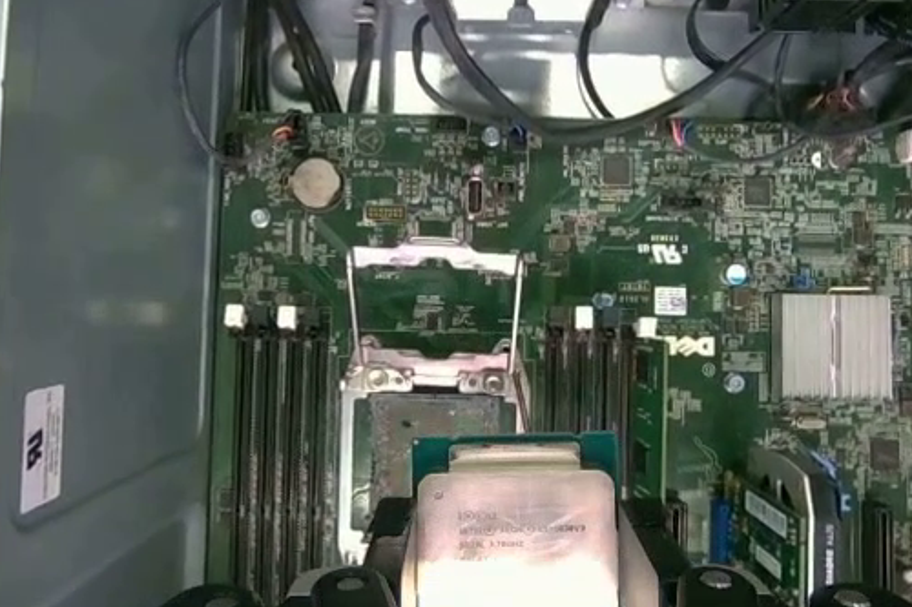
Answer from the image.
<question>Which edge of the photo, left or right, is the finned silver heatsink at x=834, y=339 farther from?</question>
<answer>left</answer>
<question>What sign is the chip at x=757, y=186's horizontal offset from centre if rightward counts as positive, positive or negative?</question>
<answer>positive</answer>
